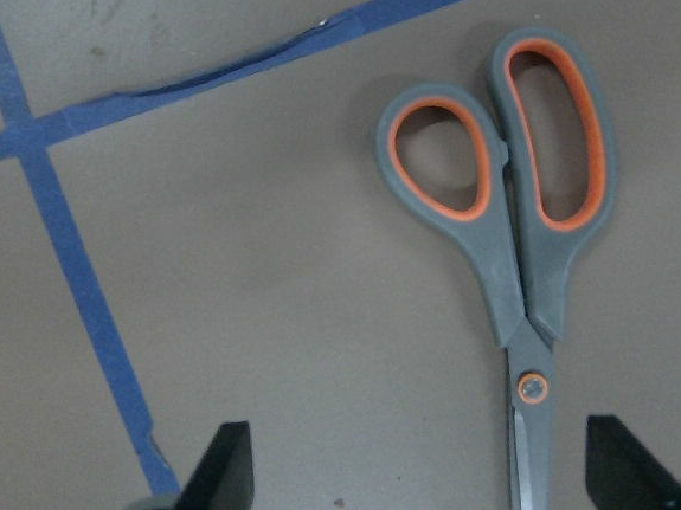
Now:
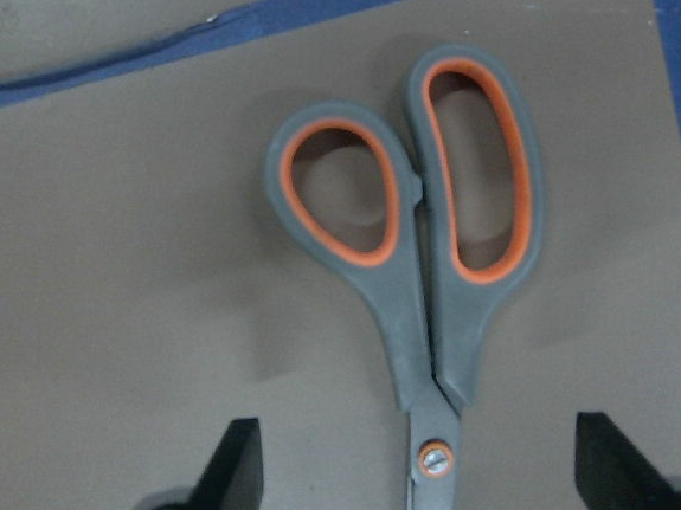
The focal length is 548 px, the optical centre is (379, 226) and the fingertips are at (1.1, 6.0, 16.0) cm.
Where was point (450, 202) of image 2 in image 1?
[533, 162]
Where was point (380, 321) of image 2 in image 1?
[478, 268]
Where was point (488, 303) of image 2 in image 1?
[571, 248]
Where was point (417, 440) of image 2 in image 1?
[515, 372]
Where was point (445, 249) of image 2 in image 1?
[531, 202]
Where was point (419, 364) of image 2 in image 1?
[513, 304]
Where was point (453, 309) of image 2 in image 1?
[540, 254]
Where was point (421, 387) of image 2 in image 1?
[516, 324]
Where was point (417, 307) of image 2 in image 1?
[509, 254]
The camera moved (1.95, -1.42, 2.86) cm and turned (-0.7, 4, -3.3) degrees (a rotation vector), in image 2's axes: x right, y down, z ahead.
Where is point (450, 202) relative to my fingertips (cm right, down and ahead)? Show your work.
In image 1: (533, 162)
Lens distortion: small
Corrected for the turn = (533, 162) rotated by (0.7, -4, 3.3) degrees = (496, 164)
Parallax in x = 496 - 450 = 46 px
Pixels from centre = 496 - 379 = 117 px
Depth = (focal length × move right - pixels from centre × move ahead) / parallax = (548 × 1.95 - 117 × 2.86) / 46 = (1068.6 - 334.62) / 46 = 733.98 / 46 = 16.0 cm
Right of the camera = (x - centre x) × depth / focal length = (450 - 379) × 16.0 / 548 = 2.1 cm
Down from the camera = (y - centre y) × depth / focal length = (202 - 226) × 16.0 / 548 = -0.7 cm
From the fingertips = (right, down, depth) - fingertips = (2.1, -0.7, 16.0) - (1.1, 6.0, 16.0) = (1.0, -6.7, 0.0) cm
Would closing now pinch that exact spot? no
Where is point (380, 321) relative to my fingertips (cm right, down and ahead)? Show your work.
In image 1: (478, 268)
Lens distortion: small
Corrected for the turn = (478, 268) rotated by (0.7, -4, 3.3) degrees = (437, 265)
Parallax in x = 437 - 380 = 57 px
Pixels from centre = 437 - 379 = 58 px
Depth = (focal length × move right - pixels from centre × move ahead) / parallax = (548 × 1.95 - 58 × 2.86) / 57 = (1068.6 - 165.88) / 57 = 902.72 / 57 = 15.8 cm
Right of the camera = (x - centre x) × depth / focal length = (380 - 379) × 15.8 / 548 = 0.0 cm
Down from the camera = (y - centre y) × depth / focal length = (321 - 226) × 15.8 / 548 = 2.7 cm
From the fingertips = (right, down, depth) - fingertips = (0.0, 2.7, 15.8) - (1.1, 6.0, 16.0) = (-1.1, -3.3, -0.2) cm
Would closing now pinch that exact spot? no
